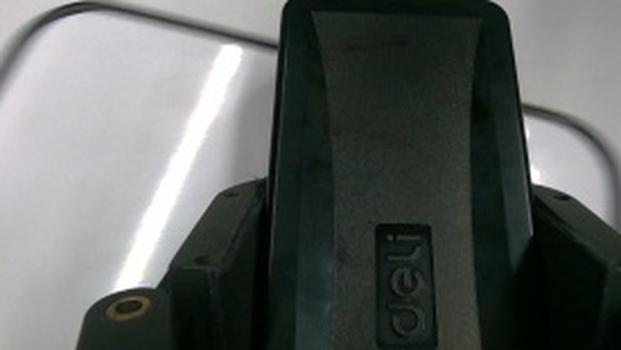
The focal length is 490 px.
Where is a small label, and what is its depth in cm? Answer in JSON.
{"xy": [403, 240], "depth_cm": 8.0}
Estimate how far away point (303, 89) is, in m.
0.09
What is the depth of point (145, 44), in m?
0.13
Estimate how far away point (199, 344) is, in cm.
6.5
